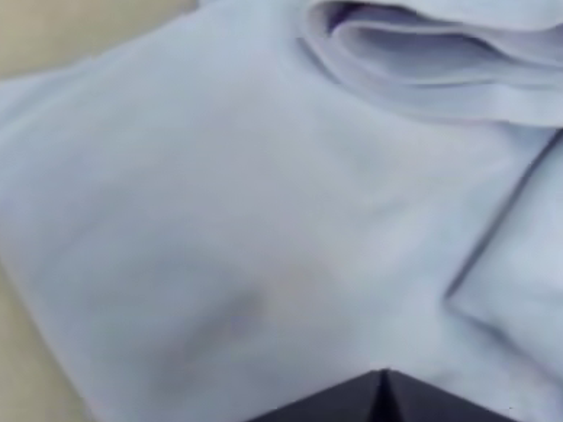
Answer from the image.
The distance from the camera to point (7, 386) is 13.6 centimeters.
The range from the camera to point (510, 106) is 15.0 centimeters.
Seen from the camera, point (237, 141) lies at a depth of 15.9 centimeters.
